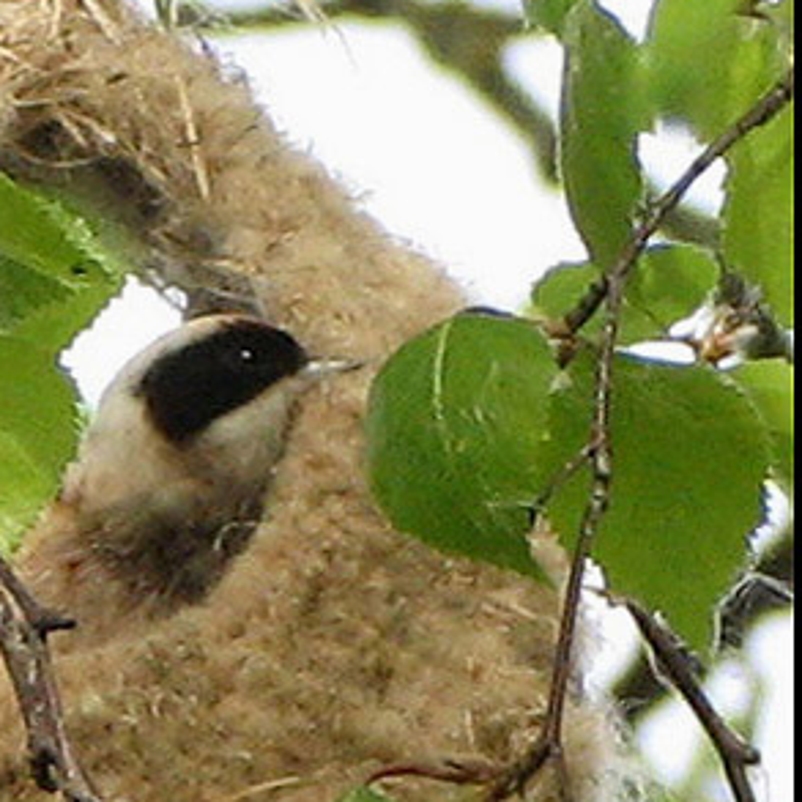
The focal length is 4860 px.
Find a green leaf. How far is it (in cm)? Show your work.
Pixel: (666, 485)
Edge pixels: (633, 357), (704, 650)
Size in pixels = √((704 - 633)² + (650 - 357)²) = 301 px
Actual size ≈ 2.8 cm
Distance from the camera = focal length × actual size / size in pixels = 4860 × 2.8 / 301 = 45.2 cm
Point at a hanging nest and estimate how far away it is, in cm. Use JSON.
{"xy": [162, 721], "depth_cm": 52.5}
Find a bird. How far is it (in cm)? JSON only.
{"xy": [162, 477], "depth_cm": 64.1}
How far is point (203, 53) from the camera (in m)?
0.617
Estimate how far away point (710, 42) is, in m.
0.452
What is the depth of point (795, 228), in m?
0.443
